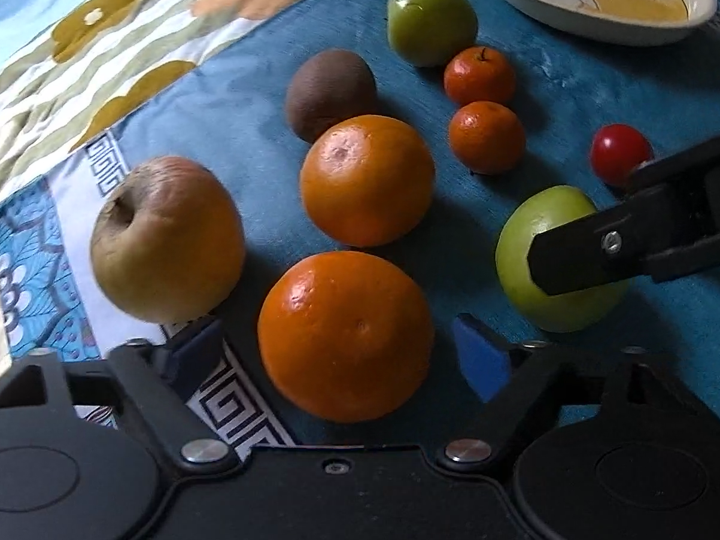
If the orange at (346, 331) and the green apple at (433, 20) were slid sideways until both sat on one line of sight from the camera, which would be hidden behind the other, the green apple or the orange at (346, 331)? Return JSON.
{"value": "the green apple"}
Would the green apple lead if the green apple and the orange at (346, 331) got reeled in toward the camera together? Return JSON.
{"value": "no"}
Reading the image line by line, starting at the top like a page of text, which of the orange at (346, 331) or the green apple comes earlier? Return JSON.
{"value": "the green apple"}
